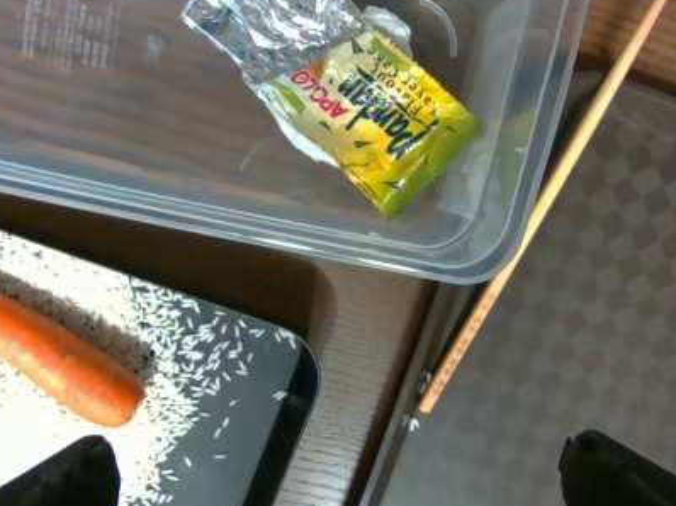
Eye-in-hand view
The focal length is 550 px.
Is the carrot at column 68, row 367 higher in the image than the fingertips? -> Yes.
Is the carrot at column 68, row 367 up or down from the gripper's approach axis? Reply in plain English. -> For pointing at the carrot at column 68, row 367, the required vertical shift in the gripper's own frame is down.
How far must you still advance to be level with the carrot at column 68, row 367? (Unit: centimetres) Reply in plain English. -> Measured along the approach axis, the fingertips are short of the carrot at column 68, row 367 by 13.9 centimetres.
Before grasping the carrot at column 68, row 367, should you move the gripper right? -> no
